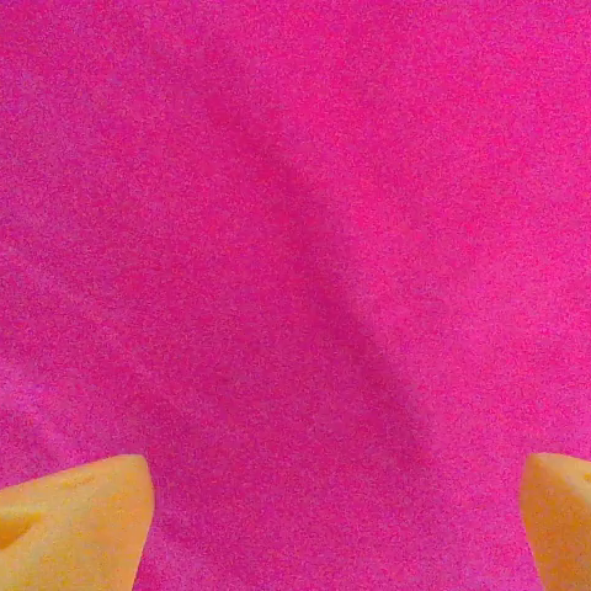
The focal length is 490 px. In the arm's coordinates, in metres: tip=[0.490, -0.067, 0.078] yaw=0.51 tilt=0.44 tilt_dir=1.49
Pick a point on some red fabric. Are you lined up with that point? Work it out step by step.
Red fabric: at (329, 257)
Where the gripper would land: (287, 395)
Gap right in the image ~ 0.013 m
Gap up in the image ~ 0.042 m
Image right, in the arm's axes = (cos(yaw), sin(yaw)) = (cos(0.51), sin(0.51)) = (0.873, 0.488)
Image up, in the arm's axes = (-sin(yaw), cos(yaw)) = (-0.488, 0.873)
Move = gap right * image right + gap up * image up = 0.013 * (0.873, 0.488) + 0.042 * (-0.488, 0.873) = (-0.009, 0.043) m
New position = tip + move = (0.490, -0.067) + (-0.009, 0.043) = (0.481, -0.024) m
Length of the move = sqrt((-0.009)**2 + 0.043**2) = 0.044 m
Lined up (within 0.02 m)? 0.044 >= 0.02, so no
